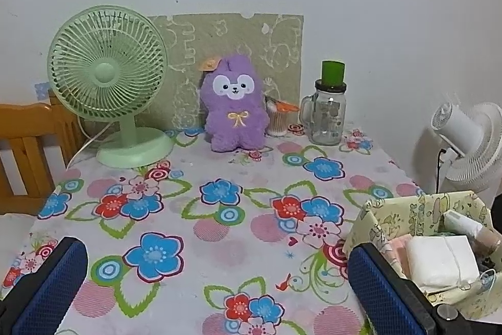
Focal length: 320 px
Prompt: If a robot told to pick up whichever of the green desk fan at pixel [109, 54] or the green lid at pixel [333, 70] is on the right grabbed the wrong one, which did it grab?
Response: The green desk fan.

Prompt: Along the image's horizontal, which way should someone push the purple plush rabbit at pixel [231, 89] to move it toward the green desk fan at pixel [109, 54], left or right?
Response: Left.

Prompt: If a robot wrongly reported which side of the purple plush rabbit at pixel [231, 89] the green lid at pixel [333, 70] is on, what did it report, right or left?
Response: Left.

